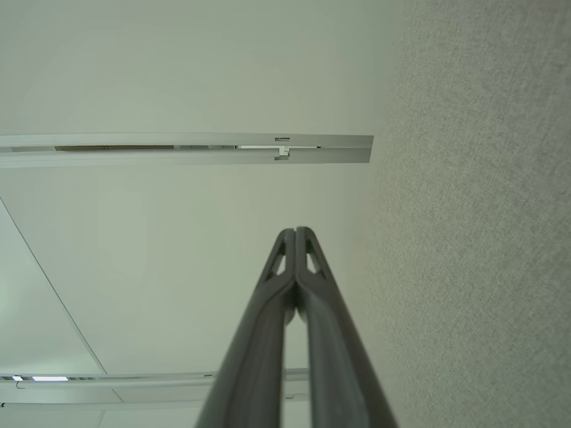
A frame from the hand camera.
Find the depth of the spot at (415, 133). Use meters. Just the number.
0.270
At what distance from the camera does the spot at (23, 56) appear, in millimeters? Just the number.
595
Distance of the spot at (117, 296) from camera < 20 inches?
nope
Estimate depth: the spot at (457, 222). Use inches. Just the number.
8.2
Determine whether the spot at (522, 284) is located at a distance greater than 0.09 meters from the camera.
yep
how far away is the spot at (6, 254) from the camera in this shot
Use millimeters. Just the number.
924
